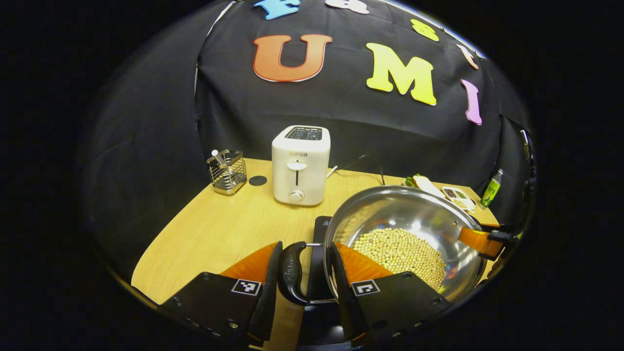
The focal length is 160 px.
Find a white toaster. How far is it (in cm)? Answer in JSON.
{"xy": [300, 146], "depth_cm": 27.9}
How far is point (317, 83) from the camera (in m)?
0.47
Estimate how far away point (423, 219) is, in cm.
21.4
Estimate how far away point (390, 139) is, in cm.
55.8
